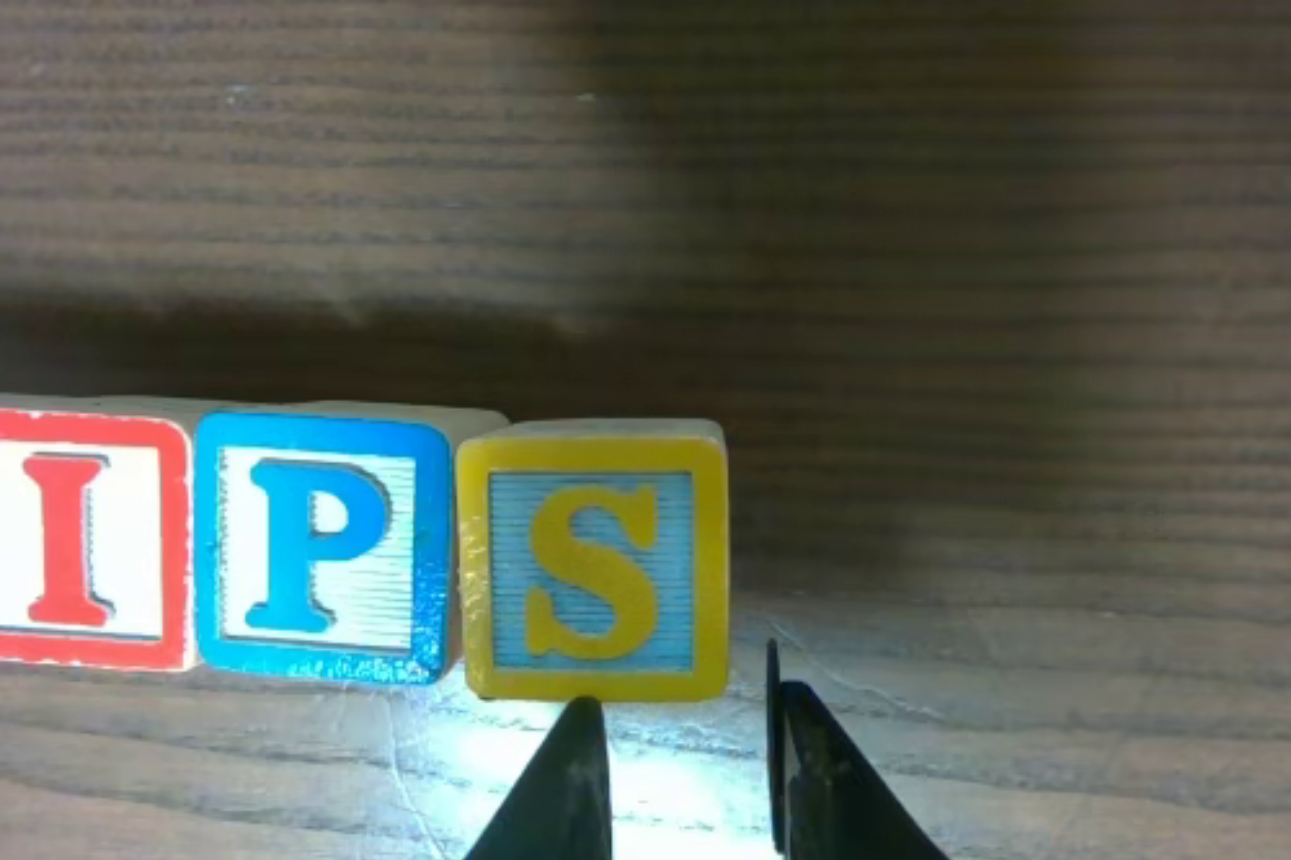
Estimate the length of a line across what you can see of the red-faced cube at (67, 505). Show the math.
True size ≈ 2.9 cm
Edges: (67, 414), (67, 662)
Size in pixels = 662 - 414 = 248 px
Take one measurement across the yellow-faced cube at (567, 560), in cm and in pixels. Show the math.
True size ≈ 2.9 cm
Edges: (460, 560), (726, 560)
Size in pixels = 726 - 460 = 266 px
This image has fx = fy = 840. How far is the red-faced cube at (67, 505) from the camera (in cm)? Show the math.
Distance from the camera = focal length · true size / size in pixels = 840 · 2.9 / 248 = 9.8 cm
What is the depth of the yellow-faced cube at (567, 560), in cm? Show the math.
Distance from the camera = focal length · true size / size in pixels = 840 · 2.9 / 266 = 9.2 cm
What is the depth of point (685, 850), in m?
0.128
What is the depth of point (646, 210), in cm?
11.8
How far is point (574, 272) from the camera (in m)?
0.119
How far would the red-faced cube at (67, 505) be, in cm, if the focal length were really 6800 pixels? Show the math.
Distance from the camera = focal length · true size / size in pixels = 6800 · 2.9 / 248 = 79.5 cm
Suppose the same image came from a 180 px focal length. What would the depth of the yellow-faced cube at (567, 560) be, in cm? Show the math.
Distance from the camera = focal length · true size / size in pixels = 180 · 2.9 / 266 = 2.0 cm
